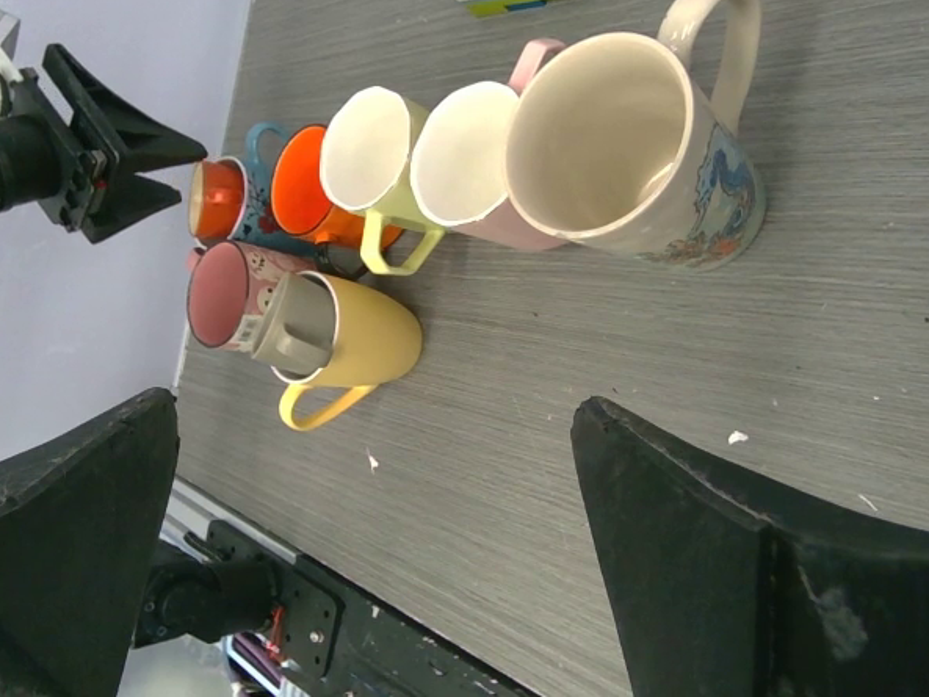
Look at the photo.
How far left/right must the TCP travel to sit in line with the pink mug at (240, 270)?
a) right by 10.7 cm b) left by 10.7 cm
b)
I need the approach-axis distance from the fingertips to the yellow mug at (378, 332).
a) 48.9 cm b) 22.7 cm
b)
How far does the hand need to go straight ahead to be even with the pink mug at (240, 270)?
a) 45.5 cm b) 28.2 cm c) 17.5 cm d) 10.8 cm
b)
